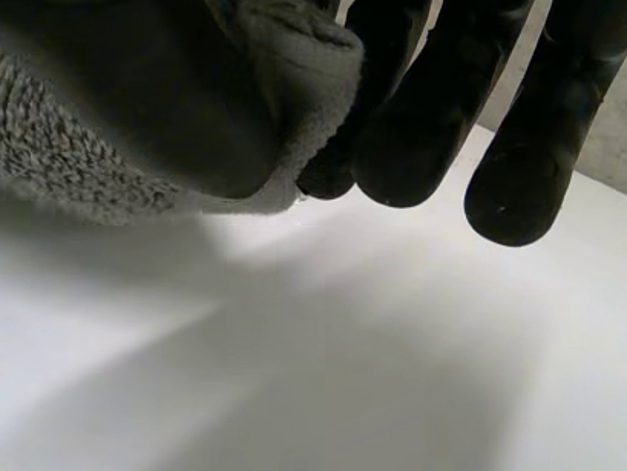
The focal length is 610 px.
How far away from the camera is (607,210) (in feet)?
1.339

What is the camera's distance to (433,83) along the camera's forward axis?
0.374 feet

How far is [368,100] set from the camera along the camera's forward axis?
5.47 inches

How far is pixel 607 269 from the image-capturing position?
32.8 cm

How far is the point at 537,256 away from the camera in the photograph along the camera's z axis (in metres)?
0.316

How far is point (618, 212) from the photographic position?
1.349 feet

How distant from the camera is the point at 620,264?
338 millimetres
